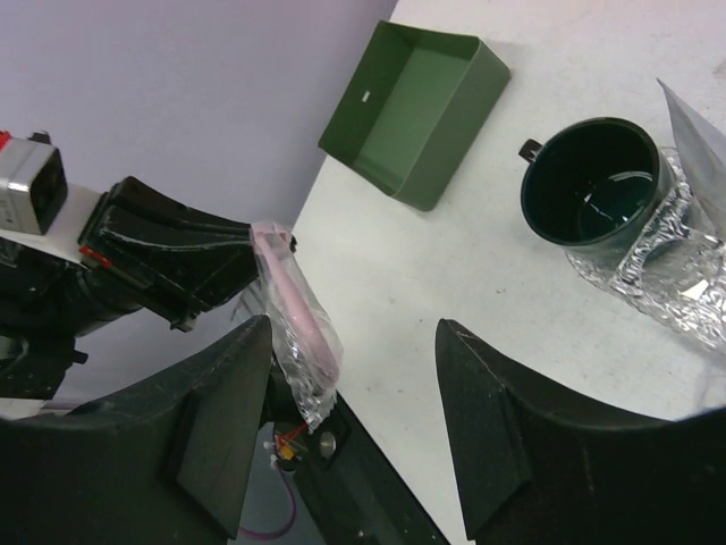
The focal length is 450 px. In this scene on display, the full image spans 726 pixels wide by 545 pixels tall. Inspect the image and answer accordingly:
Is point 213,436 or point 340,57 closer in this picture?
point 213,436

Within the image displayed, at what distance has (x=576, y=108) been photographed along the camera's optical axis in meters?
0.405

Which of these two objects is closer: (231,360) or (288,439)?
(231,360)

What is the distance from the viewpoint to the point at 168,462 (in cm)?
6.8

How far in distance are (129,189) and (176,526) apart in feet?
0.910

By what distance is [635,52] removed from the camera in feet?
1.230

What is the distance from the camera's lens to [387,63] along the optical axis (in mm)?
601

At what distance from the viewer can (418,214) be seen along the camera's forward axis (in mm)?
531

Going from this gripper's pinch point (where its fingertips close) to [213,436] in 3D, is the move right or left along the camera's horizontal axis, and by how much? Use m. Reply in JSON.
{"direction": "left", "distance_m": 0.026}

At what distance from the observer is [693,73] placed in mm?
337

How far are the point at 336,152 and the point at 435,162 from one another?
198 millimetres

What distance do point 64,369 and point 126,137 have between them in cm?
38.3

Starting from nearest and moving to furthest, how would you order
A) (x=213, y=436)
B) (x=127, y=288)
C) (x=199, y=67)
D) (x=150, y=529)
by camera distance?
(x=150, y=529) < (x=213, y=436) < (x=127, y=288) < (x=199, y=67)

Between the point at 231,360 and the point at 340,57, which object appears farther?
the point at 340,57

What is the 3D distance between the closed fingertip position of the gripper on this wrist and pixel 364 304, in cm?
41.6

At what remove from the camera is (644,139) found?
0.876ft

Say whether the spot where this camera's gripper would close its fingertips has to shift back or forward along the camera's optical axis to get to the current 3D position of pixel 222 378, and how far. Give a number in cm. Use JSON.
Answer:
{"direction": "back", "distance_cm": 5.5}

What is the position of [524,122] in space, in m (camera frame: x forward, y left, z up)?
(0.445, -0.164, 0.149)

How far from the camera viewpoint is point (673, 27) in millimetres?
357

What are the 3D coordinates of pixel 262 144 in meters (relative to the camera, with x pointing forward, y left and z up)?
(0.723, 0.159, 0.204)

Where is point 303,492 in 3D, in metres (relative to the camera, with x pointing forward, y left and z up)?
(0.560, 0.072, -0.279)

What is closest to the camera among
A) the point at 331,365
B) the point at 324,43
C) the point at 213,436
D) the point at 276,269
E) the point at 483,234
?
the point at 213,436

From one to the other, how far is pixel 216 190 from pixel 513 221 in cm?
48.4

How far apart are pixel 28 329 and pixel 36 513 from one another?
1.176ft

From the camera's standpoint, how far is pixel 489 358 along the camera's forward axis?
4.07 inches

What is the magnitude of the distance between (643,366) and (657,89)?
221mm

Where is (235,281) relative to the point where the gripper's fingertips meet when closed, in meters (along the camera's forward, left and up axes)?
(0.170, 0.087, 0.012)
